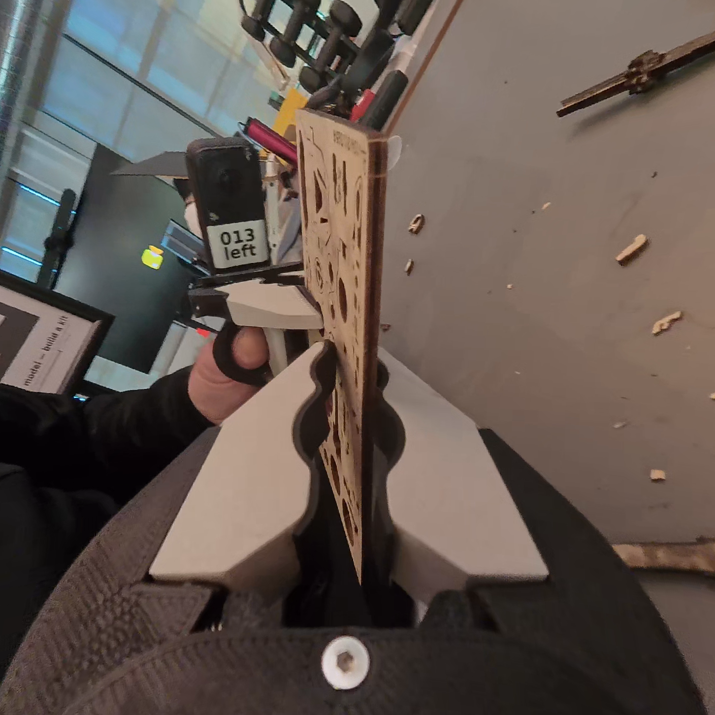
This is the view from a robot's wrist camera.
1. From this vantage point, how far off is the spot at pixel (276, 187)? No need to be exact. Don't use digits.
Eighty-two centimetres
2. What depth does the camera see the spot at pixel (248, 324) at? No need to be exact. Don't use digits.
Nineteen centimetres
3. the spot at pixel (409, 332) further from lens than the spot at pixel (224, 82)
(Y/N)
N
